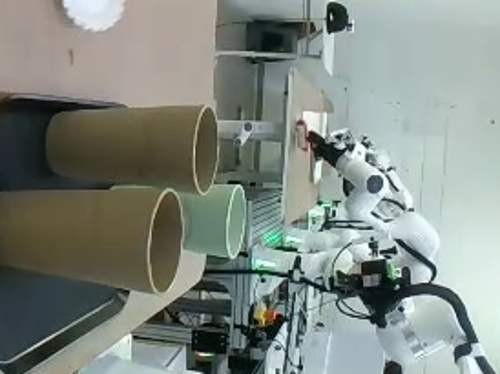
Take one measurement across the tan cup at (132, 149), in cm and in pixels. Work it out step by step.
True span ≈ 17.0 cm
Endpoints: (46, 149), (218, 149)
Span in the image = 218 − 46 = 172 px
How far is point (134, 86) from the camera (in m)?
0.839
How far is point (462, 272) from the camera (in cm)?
559.8
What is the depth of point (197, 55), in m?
1.089
